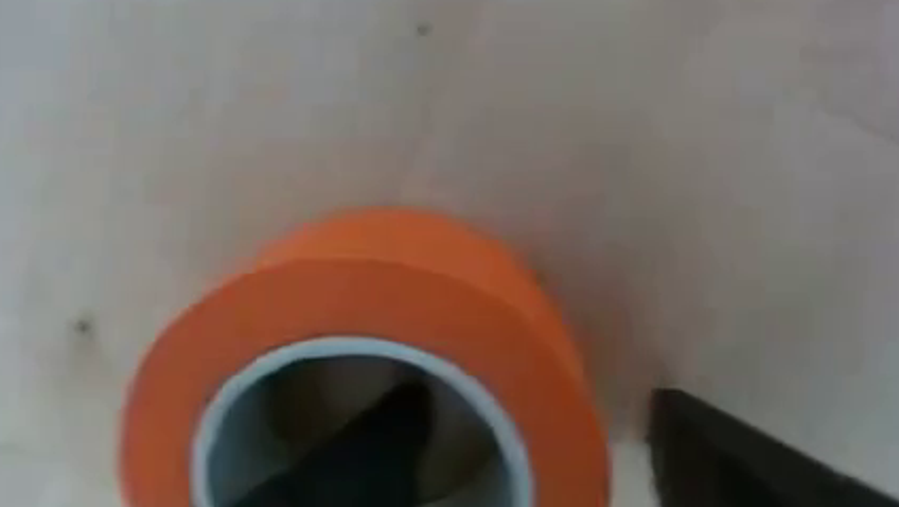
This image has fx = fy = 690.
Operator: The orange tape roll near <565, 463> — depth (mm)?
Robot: 76 millimeters
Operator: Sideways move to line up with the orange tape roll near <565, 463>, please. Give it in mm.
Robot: right 1 millimeter
